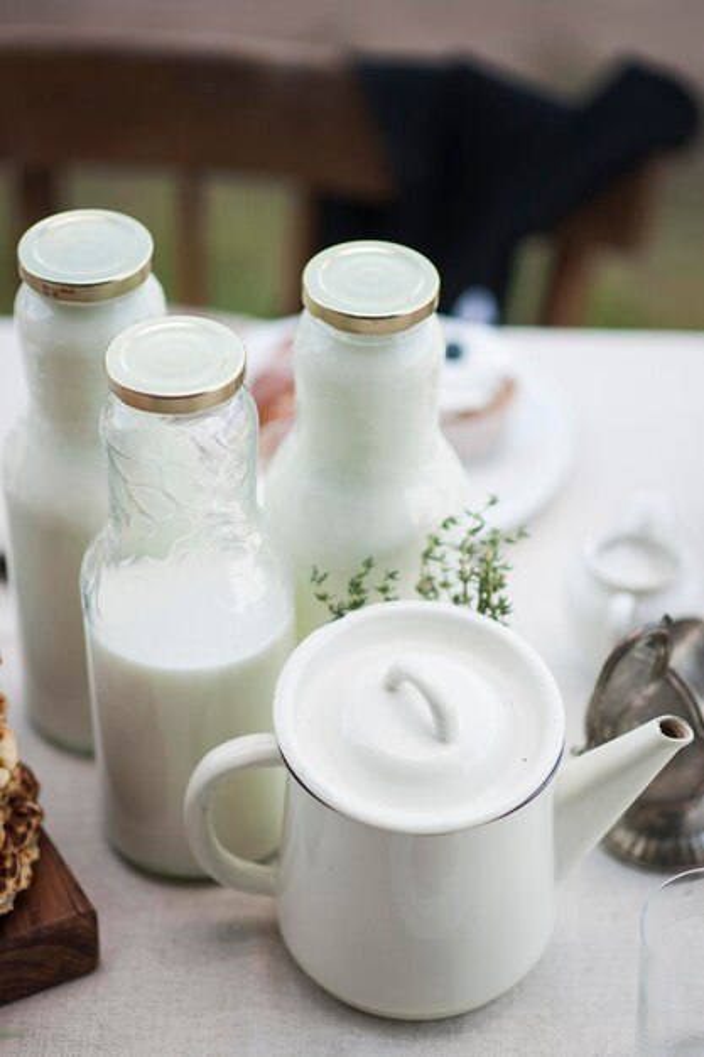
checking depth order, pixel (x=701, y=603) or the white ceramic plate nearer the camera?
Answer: pixel (x=701, y=603)
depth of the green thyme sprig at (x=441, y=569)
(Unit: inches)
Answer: 36.4
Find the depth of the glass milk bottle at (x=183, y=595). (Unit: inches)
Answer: 35.2
